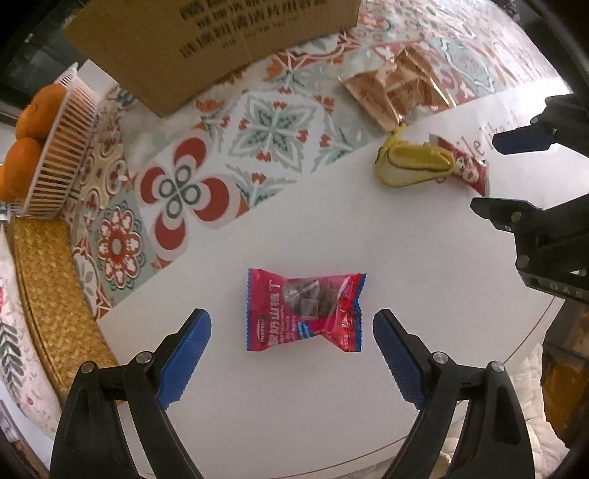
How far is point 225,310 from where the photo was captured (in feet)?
0.547

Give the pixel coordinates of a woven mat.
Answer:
(48, 287)

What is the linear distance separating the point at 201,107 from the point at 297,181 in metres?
0.121

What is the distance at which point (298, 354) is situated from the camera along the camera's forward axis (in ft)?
0.532

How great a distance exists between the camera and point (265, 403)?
0.166 meters

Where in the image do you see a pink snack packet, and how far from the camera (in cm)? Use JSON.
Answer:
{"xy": [305, 311], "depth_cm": 13.8}

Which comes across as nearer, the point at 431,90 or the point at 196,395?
the point at 431,90

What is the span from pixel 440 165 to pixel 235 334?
7.94 inches

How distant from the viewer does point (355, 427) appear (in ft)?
0.522

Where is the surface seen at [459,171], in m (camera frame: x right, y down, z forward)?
(0.131, -0.062, 0.133)

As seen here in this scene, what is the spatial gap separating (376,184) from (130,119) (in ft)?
0.885

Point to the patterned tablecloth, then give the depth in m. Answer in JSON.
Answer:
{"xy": [272, 125], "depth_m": 0.162}

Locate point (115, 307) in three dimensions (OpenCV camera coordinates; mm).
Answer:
(-187, 60, 179)

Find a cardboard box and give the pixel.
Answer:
(221, 44)

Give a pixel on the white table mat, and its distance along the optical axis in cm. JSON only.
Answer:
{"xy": [294, 405], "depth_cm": 16.3}

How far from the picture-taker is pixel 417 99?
128mm

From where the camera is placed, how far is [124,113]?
7.02 inches

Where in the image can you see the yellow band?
(408, 164)

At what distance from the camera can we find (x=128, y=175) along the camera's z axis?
0.176 metres

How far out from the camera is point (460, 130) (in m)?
0.146

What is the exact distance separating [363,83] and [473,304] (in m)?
0.211
